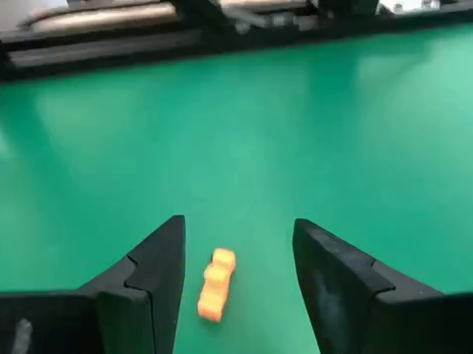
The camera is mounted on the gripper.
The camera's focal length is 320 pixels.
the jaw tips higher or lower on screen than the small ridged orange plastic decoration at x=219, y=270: Higher.
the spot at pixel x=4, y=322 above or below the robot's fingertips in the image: Below.
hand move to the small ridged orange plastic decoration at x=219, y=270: 0.5 cm to the left, then 4.4 cm down, then 3.7 cm forward.
